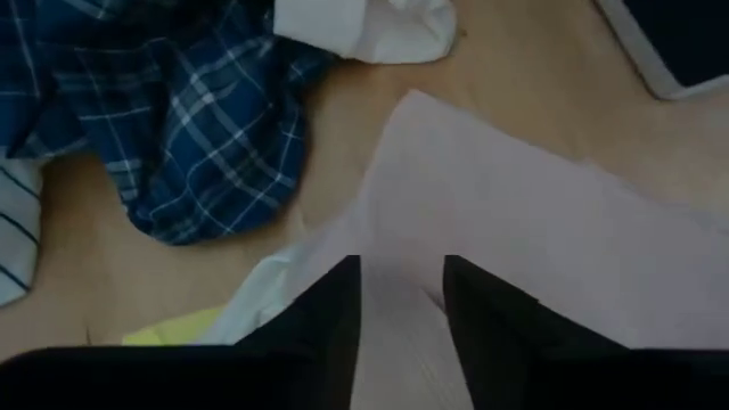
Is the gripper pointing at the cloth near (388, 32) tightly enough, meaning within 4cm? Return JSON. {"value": false}
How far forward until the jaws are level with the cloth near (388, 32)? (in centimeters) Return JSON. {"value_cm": 16.3}
